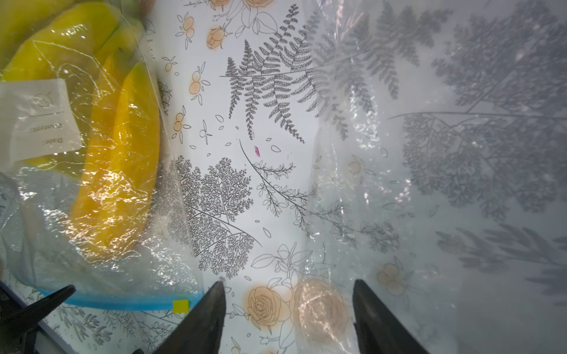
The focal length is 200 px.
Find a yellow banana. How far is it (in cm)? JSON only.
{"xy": [133, 166], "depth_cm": 16.8}
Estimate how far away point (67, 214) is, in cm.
17.8
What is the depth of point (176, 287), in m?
0.179
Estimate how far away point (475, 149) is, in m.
0.111
